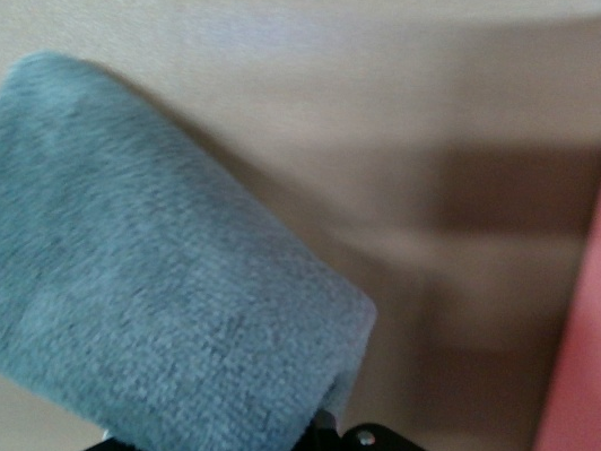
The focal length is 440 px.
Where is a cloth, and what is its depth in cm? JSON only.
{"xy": [156, 310], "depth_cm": 11.2}
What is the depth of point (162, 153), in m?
0.134
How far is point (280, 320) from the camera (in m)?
0.113
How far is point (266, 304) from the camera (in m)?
0.113
